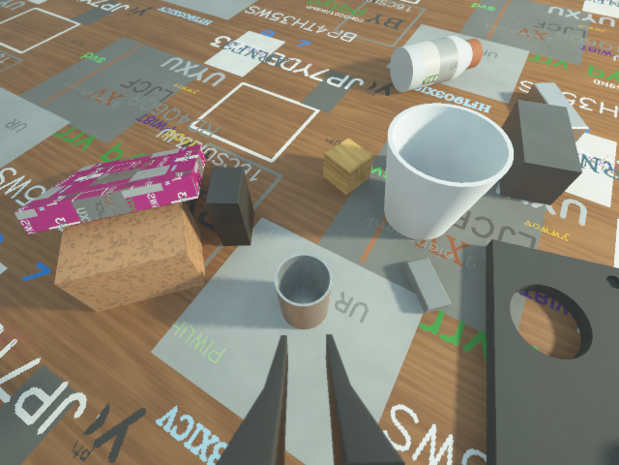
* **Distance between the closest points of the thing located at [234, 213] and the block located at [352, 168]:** 7.1 cm
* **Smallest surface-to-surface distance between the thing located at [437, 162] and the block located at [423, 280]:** 1.9 cm
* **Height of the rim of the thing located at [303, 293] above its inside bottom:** 4.1 cm
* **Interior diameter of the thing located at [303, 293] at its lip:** 3.2 cm
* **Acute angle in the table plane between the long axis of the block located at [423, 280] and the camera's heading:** 13°
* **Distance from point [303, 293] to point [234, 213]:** 7.3 cm
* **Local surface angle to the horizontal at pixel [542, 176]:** 90°
